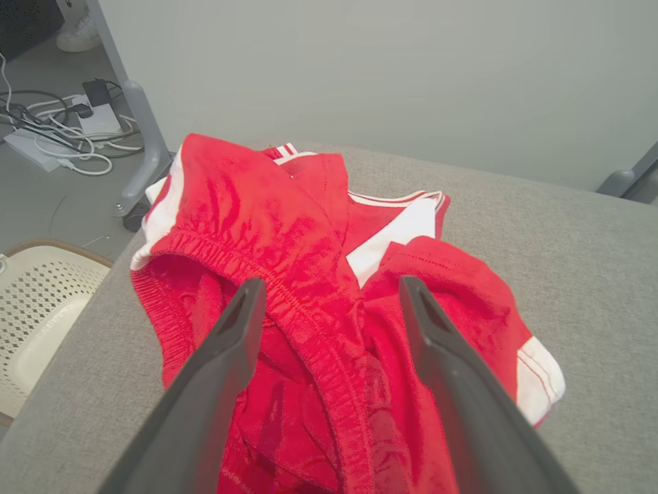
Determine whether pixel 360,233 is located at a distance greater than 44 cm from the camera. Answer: No
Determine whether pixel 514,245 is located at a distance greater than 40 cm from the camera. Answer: No
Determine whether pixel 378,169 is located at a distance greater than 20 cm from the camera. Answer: Yes
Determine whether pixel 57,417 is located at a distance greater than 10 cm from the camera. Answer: Yes
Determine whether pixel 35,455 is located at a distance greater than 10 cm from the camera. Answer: Yes
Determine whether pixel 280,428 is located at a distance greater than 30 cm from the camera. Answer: No
